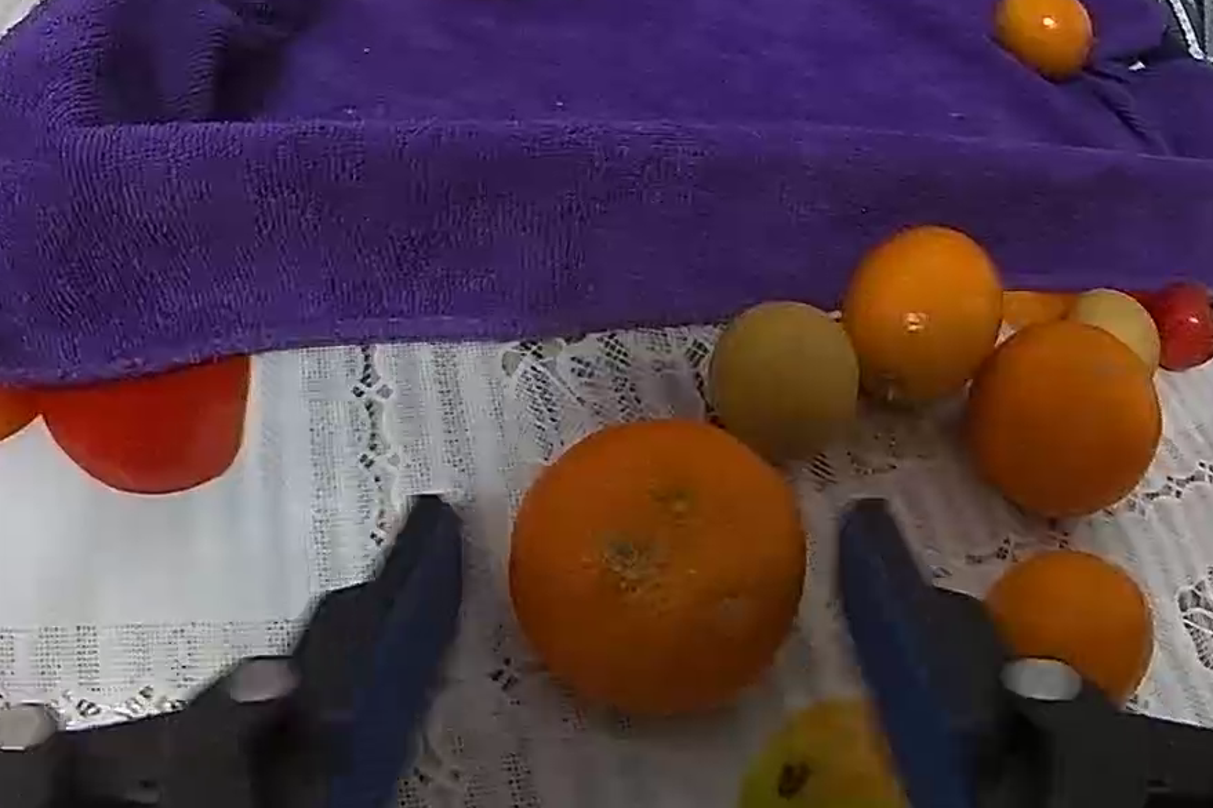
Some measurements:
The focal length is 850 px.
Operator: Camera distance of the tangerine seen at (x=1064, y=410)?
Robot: About 13.9 cm.
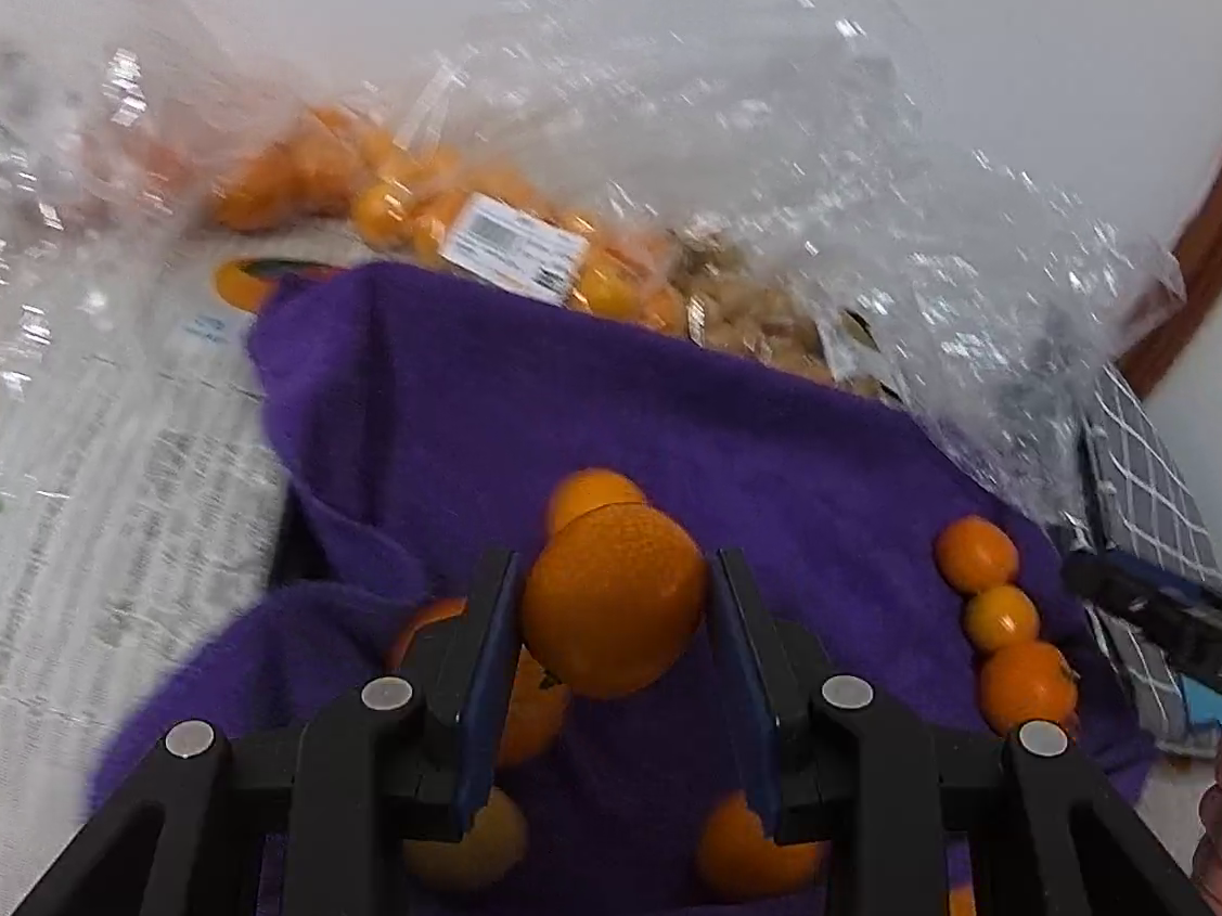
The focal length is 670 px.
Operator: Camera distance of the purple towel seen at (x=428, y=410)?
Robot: About 22.1 cm.
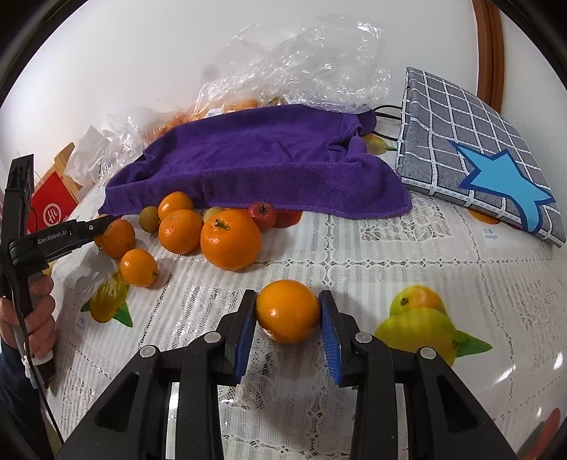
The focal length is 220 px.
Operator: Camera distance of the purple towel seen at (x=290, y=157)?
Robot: About 23.5 cm.
